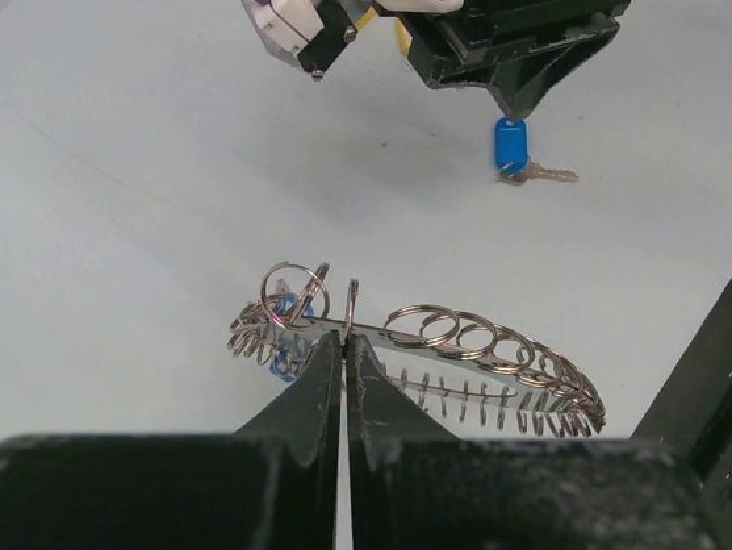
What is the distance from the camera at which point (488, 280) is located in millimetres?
350

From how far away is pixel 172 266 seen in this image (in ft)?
1.291

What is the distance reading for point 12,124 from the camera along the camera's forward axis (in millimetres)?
469

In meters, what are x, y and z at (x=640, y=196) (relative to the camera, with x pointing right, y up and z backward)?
(0.185, 0.053, -0.351)

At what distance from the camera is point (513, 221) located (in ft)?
1.181

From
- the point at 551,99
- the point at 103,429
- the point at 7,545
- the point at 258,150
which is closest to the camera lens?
the point at 7,545

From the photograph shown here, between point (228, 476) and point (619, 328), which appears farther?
point (619, 328)

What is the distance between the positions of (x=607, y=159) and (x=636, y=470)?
373 mm

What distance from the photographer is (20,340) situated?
396 millimetres

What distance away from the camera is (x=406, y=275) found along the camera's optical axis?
1.183ft

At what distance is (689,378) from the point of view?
0.315 meters

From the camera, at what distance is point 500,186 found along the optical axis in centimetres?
37.0

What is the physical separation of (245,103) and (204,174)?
71 mm

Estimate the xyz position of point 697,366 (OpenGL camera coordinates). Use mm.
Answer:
(203, -56, -317)

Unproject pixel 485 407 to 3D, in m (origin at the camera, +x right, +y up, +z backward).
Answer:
(0.075, -0.084, -0.325)

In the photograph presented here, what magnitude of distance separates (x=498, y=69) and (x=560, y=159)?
144 millimetres

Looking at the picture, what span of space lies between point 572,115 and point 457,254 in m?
0.134

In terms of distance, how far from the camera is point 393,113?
403 millimetres

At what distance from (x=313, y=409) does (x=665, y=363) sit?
298mm

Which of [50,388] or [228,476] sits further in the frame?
[50,388]

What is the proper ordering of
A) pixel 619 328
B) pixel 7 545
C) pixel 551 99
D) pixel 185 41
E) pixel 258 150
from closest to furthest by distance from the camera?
pixel 7 545, pixel 619 328, pixel 551 99, pixel 258 150, pixel 185 41

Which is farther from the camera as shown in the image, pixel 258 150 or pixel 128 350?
pixel 258 150

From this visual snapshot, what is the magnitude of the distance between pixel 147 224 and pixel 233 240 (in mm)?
78
